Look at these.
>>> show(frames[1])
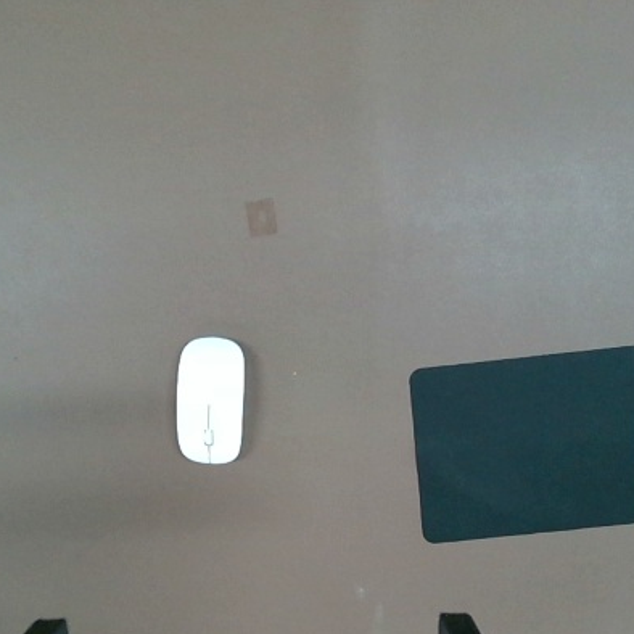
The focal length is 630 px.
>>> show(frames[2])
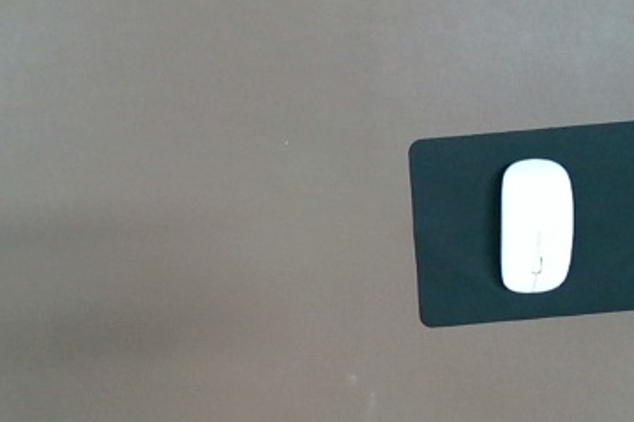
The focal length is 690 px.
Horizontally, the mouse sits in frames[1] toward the left.
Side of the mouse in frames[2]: right.
